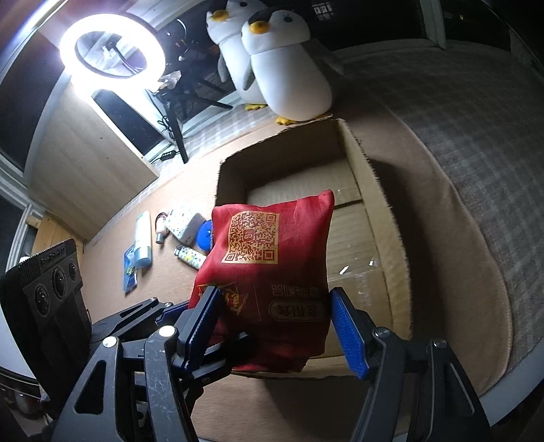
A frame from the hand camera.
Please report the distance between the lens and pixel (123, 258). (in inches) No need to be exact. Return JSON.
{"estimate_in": 17}

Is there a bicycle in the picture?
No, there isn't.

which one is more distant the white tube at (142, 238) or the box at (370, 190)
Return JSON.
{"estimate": "white tube"}

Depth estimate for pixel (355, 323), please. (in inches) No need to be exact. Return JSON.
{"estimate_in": 3}

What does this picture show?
A black gripper holds a shiny red package over an open tan box, with small items to the left and two penguin figures behind.

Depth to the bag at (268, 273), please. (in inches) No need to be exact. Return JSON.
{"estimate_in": 4}

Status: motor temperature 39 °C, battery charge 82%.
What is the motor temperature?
The motor temperature is 39 °C.

